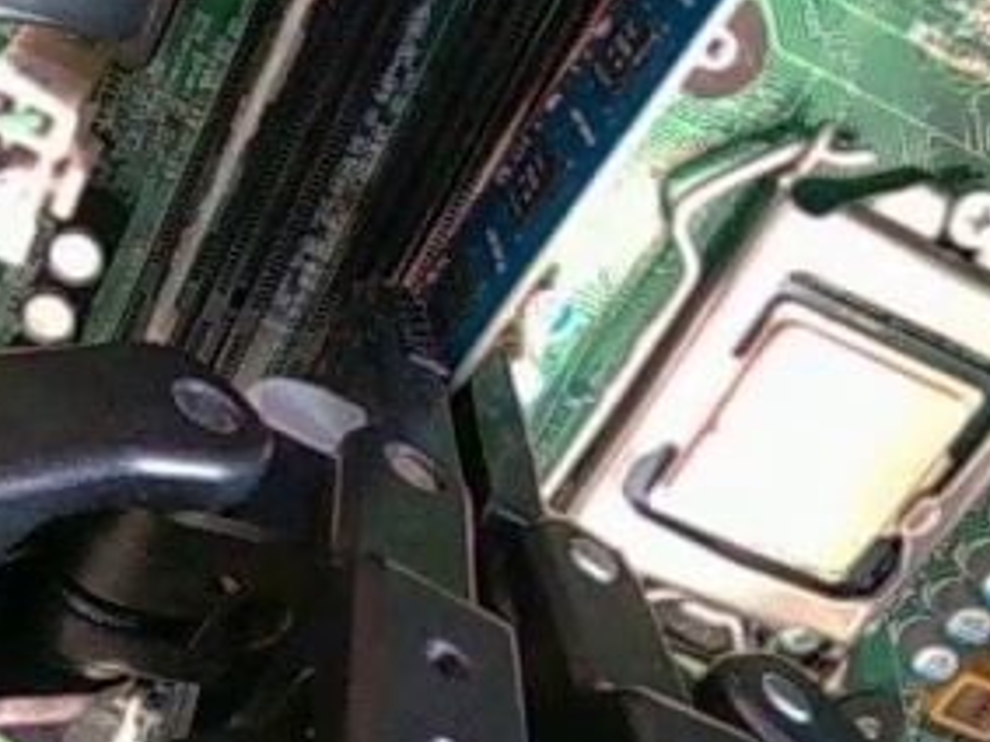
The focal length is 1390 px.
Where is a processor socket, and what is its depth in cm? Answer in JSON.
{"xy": [841, 397], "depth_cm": 17.3}
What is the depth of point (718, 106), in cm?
16.0
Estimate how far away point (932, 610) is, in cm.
19.0
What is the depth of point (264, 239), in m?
0.164
